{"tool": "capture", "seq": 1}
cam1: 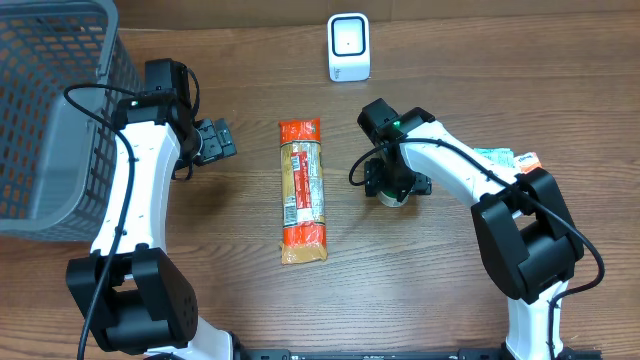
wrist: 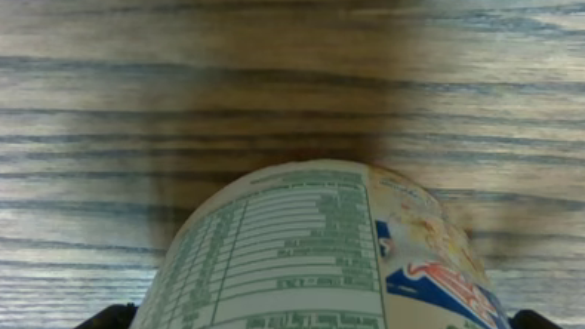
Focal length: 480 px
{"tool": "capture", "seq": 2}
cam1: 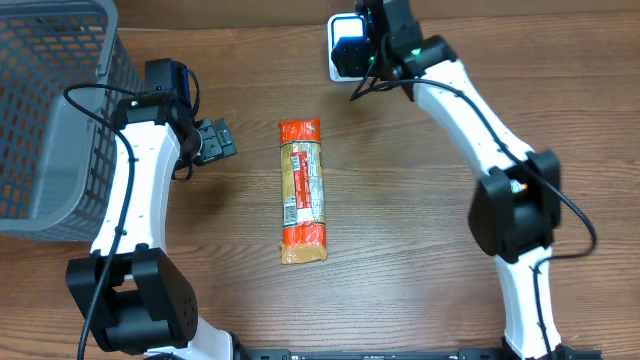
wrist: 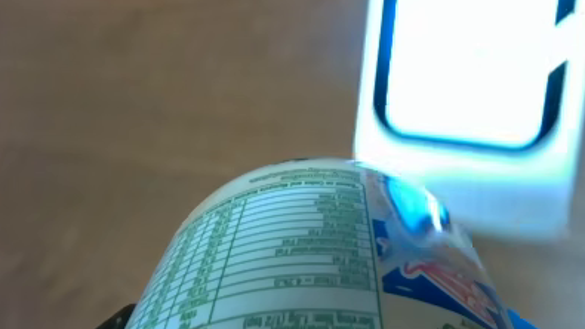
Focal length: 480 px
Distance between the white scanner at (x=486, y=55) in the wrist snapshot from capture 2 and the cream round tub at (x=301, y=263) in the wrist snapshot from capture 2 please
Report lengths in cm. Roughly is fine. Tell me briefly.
Roughly 14 cm in a straight line.
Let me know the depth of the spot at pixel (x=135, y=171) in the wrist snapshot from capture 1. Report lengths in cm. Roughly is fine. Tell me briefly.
Looks like 10 cm.
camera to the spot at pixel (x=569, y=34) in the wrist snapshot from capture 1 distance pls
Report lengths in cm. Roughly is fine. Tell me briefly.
8 cm or so.
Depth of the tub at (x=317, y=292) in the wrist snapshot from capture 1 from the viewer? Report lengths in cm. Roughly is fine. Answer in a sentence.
I'd estimate 6 cm.
